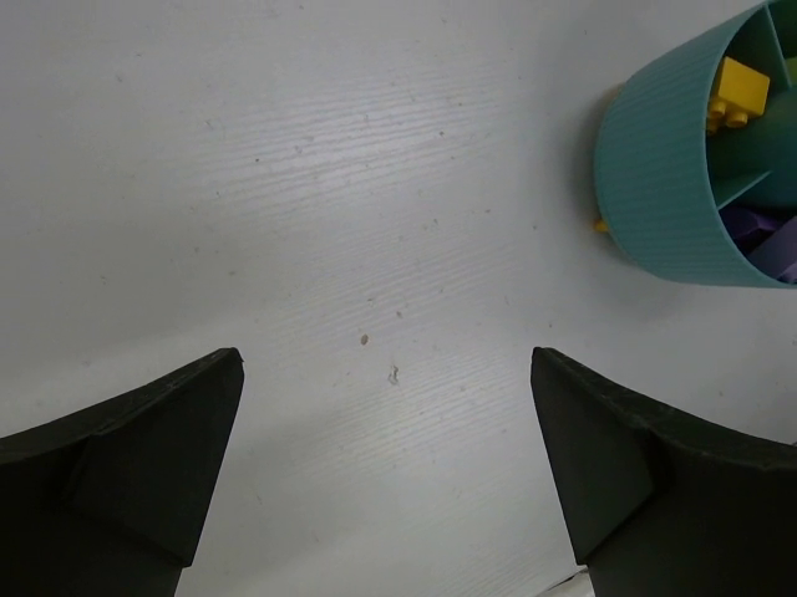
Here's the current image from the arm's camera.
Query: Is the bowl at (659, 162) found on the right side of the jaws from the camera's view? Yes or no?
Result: Yes
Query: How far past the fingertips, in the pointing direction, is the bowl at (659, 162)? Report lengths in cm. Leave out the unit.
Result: 13.5
